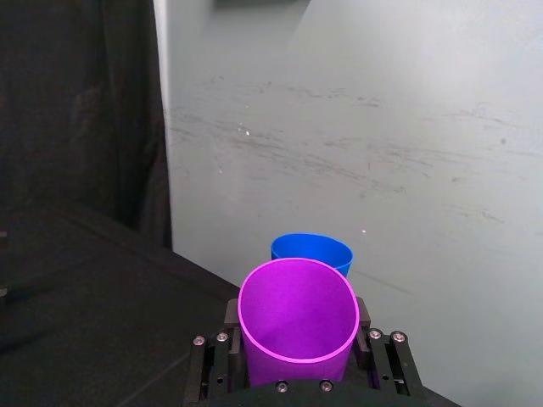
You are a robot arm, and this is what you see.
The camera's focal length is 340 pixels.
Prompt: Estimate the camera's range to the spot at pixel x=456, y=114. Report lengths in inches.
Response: 20 inches

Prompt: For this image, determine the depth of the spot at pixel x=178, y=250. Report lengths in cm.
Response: 109 centimeters

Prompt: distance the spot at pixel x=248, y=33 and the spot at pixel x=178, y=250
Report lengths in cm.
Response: 69 centimeters

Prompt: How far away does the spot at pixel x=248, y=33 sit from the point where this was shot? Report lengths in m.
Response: 0.73 meters

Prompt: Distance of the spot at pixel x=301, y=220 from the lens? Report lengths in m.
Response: 0.75 meters

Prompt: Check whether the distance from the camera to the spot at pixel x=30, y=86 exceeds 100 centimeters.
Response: no

